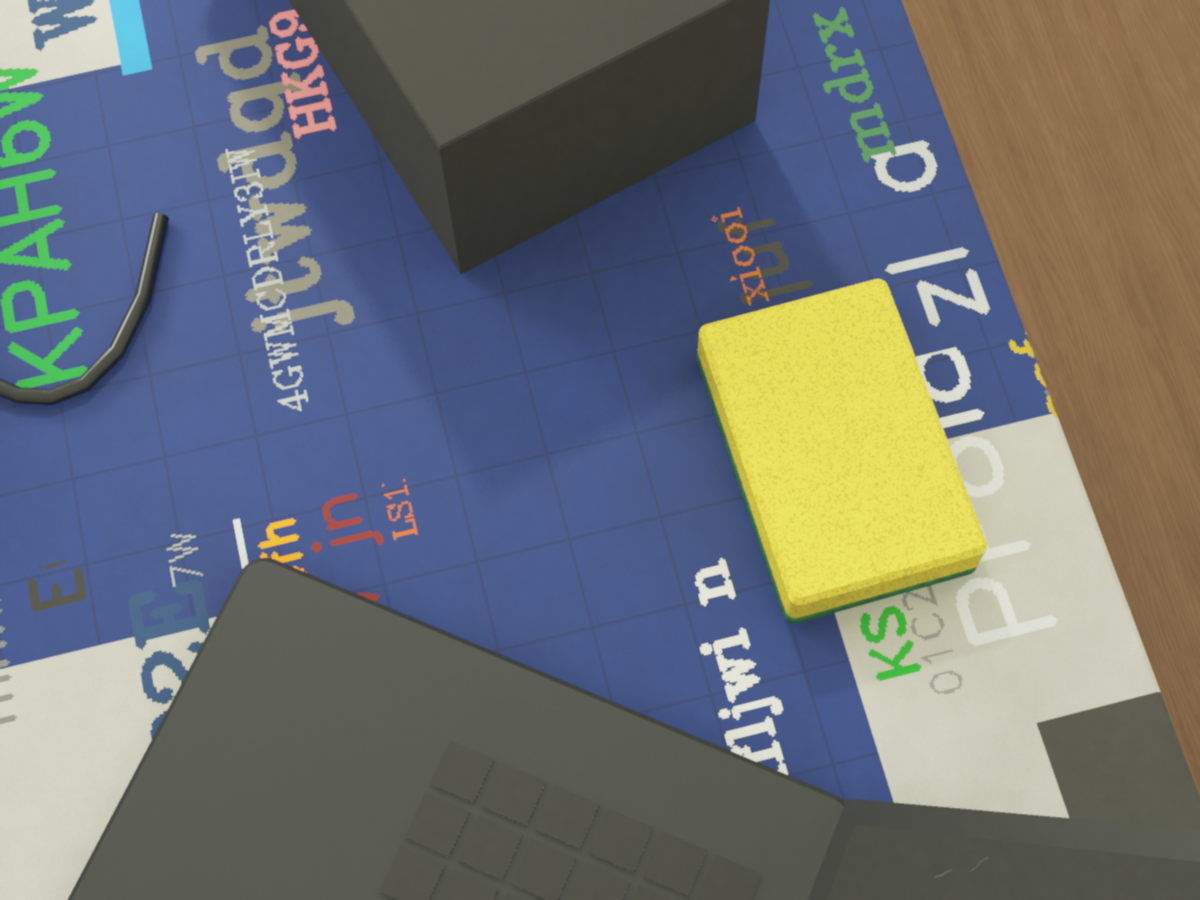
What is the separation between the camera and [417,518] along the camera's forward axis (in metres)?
0.67

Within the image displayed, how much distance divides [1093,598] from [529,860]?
0.21 m

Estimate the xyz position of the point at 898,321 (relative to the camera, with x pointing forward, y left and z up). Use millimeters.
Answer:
(674, -106, 45)

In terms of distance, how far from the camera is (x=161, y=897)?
2.013 feet

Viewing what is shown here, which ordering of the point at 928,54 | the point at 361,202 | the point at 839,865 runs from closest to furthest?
the point at 839,865 < the point at 361,202 < the point at 928,54

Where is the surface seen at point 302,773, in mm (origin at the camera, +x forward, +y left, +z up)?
(628, 98, -107)

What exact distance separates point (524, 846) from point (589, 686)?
0.06 metres

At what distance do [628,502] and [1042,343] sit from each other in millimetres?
921

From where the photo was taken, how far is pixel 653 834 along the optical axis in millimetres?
619

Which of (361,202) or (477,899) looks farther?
(361,202)

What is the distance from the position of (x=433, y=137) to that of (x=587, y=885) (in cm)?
24.9

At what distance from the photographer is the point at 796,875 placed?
2.014 ft

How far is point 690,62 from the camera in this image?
667 mm

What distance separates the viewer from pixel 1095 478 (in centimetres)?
148.0

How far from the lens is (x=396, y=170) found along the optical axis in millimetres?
724

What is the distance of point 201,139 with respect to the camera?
0.73 m

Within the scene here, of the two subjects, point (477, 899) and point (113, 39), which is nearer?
point (477, 899)

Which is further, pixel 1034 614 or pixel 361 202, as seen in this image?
pixel 361 202

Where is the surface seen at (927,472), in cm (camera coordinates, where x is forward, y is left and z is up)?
(65.2, -11.2, -0.8)

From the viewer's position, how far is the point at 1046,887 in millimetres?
529

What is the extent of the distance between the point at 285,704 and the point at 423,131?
0.646 feet

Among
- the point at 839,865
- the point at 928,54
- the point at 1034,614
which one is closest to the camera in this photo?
the point at 839,865

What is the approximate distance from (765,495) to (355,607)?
14.5 cm
